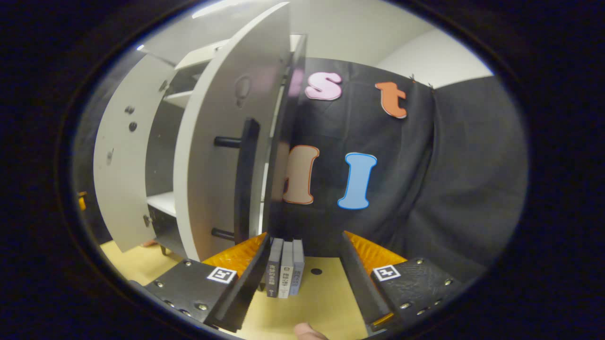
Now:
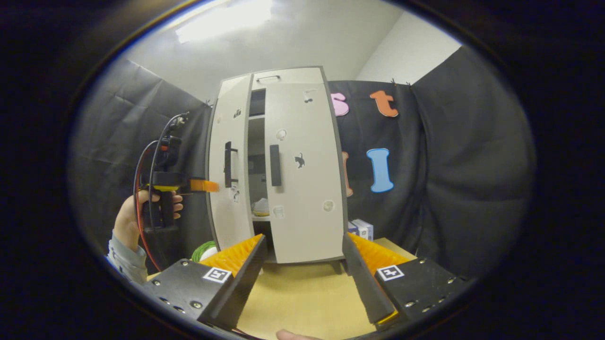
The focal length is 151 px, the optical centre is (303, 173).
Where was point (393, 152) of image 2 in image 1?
[382, 163]
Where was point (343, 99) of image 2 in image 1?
[337, 81]
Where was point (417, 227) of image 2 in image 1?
hidden
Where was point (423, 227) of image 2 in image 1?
hidden
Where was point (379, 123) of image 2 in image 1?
[377, 122]
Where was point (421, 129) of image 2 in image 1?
[429, 143]
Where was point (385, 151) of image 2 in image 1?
[372, 159]
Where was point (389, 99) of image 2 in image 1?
[400, 95]
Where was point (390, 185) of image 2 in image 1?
[364, 203]
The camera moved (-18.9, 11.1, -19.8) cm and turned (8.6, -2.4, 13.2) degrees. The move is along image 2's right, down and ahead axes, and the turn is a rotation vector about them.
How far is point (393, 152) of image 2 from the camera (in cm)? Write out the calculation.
Same point in image 1: (382, 163)
Lens distortion: too large to triangulate
Depth ≈ 87.4 cm
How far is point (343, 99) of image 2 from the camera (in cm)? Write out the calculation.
Same point in image 1: (337, 81)
Lens distortion: too large to triangulate
Depth ≈ 94.8 cm
